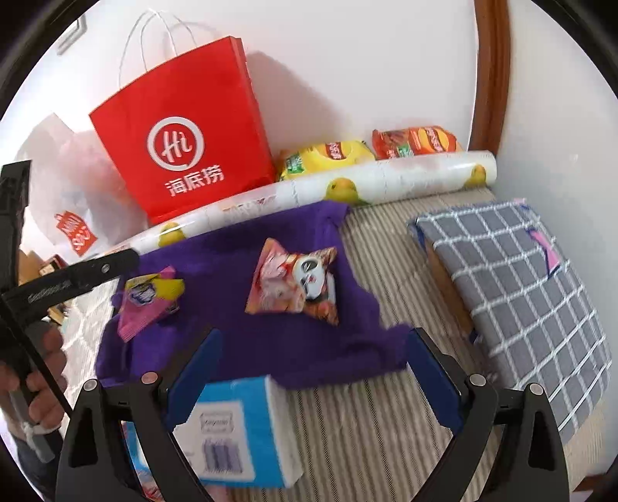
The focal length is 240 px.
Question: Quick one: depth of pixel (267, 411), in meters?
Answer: about 0.139 m

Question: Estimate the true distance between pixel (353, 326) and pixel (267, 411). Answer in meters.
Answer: about 0.104 m

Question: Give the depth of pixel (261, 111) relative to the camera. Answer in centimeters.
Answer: about 34.4 cm

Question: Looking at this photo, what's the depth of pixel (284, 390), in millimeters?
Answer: about 192 mm

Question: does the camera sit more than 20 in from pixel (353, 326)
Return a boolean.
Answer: false

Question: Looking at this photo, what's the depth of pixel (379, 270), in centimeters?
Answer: about 27.4 cm

